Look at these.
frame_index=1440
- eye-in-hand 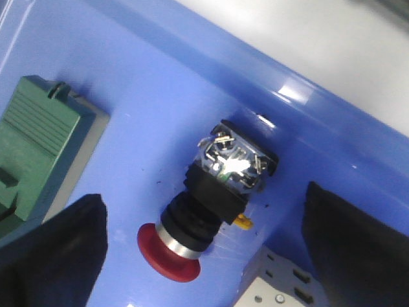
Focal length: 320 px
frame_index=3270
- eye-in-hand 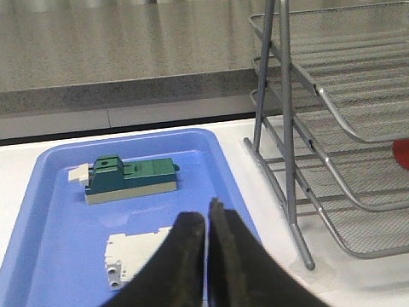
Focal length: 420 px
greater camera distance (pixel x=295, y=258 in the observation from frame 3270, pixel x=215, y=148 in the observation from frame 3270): pixel x=215, y=148 in the observation from frame 3270
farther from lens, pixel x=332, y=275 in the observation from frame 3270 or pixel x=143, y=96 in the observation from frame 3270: pixel x=143, y=96 in the observation from frame 3270
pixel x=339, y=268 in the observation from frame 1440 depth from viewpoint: 4 in
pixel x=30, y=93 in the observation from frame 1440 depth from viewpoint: 7 in
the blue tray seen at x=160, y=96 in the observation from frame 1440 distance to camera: 7 in
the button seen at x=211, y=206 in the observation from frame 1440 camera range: 6 in
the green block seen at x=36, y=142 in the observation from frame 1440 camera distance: 7 in
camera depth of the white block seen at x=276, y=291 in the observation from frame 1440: 6 in
